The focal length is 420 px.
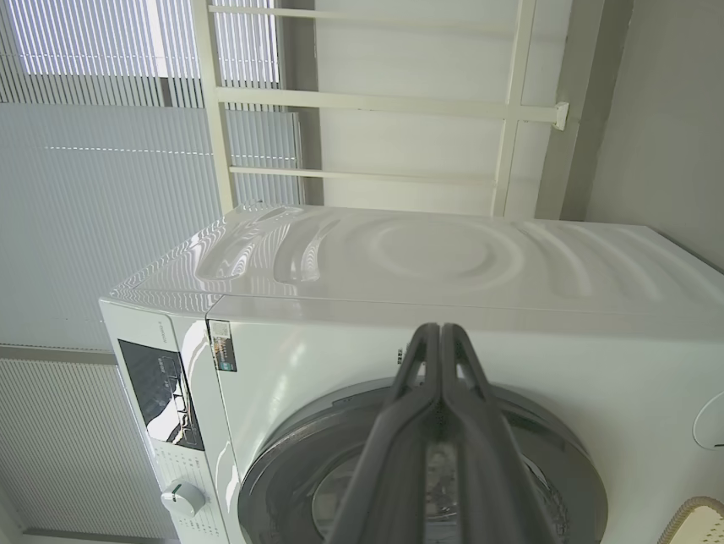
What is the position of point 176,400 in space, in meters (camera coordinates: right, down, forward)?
(-0.201, 0.141, 0.486)

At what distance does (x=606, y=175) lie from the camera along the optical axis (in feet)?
2.793

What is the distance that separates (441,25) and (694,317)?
34.84 inches

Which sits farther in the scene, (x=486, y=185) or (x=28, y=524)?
(x=28, y=524)

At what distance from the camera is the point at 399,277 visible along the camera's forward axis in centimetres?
46.8

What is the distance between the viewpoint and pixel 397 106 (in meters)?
1.022

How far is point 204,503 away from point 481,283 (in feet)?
1.470

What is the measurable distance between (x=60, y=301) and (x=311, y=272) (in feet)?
4.374

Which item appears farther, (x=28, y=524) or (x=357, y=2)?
(x=28, y=524)

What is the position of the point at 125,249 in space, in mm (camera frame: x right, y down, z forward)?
(-705, -70, 1345)

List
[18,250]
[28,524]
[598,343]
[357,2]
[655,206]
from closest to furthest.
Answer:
[598,343] < [655,206] < [357,2] < [18,250] < [28,524]

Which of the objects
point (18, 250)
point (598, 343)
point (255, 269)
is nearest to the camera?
point (598, 343)

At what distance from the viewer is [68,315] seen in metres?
1.482

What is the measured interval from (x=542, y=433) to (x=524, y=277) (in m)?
0.176

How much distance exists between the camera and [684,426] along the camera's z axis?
0.420m

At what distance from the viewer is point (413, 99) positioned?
1.019m

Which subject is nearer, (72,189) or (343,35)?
(343,35)

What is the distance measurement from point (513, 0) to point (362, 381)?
98.3 centimetres

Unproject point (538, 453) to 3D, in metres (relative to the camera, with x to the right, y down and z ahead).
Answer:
(0.193, 0.201, 0.430)

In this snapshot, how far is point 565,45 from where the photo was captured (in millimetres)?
955

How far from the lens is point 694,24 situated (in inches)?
21.90

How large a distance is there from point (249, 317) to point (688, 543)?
1.985 ft

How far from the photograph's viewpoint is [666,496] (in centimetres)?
47.4
